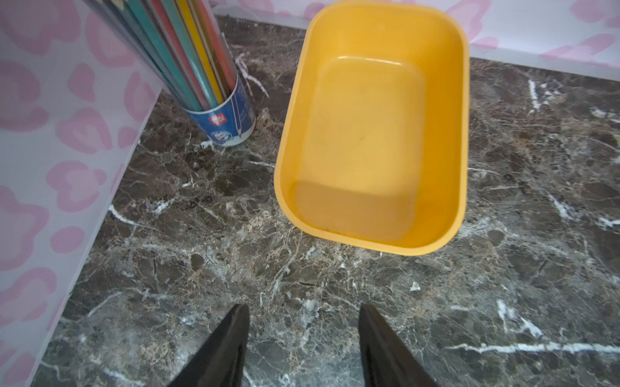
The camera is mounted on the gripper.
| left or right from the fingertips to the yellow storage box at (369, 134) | right |
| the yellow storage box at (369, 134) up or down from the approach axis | up |
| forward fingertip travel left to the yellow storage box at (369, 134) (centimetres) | 20.9 |
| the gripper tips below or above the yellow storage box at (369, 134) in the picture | below |
